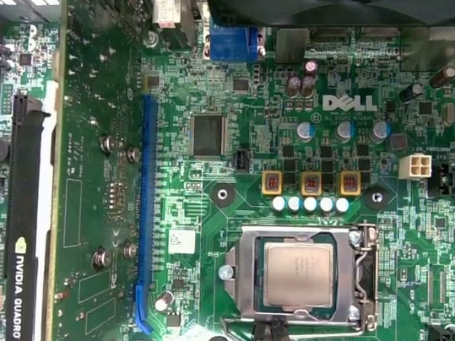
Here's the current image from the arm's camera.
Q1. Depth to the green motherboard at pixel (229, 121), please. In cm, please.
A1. Roughly 16.7 centimetres.

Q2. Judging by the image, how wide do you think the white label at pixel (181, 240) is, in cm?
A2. About 1.3 centimetres.

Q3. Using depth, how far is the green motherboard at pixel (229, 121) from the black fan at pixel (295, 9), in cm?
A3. Around 6.6 centimetres.

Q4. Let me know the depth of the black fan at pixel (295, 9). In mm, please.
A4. It's about 111 millimetres away.

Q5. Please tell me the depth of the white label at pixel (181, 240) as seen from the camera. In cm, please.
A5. Maybe 16.5 centimetres.

